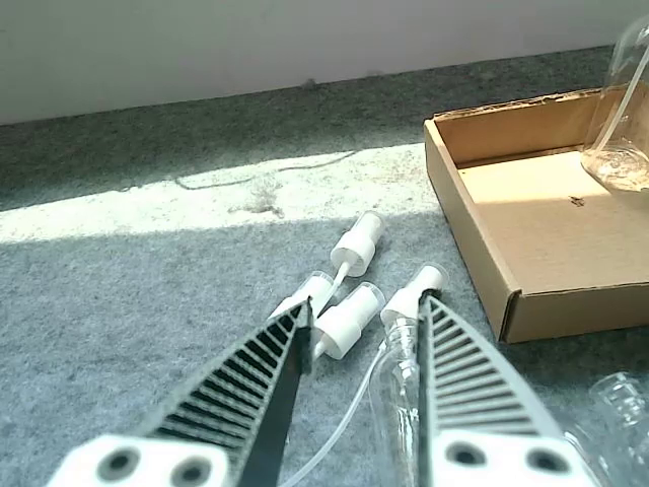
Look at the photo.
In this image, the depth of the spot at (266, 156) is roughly 37.3 cm.
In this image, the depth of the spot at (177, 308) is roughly 27.6 cm.
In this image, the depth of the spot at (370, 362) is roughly 23.3 cm.
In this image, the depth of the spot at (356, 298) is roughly 24.2 cm.
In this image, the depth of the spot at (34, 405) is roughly 24.4 cm.
